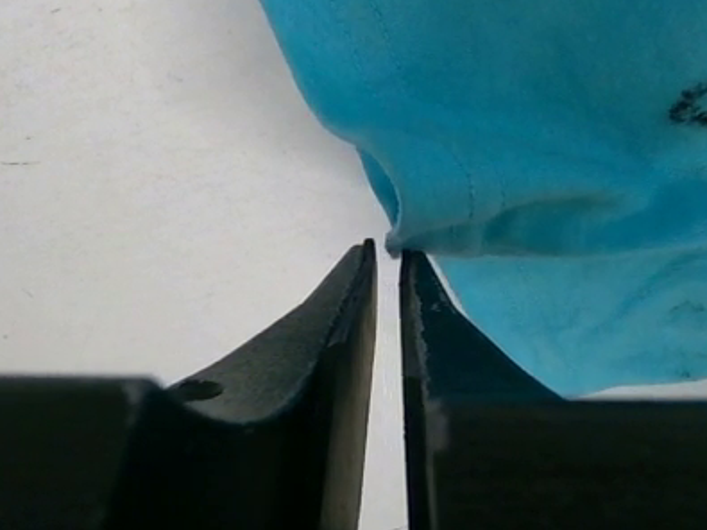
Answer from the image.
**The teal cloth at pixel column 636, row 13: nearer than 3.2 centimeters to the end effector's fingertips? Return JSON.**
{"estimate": false}

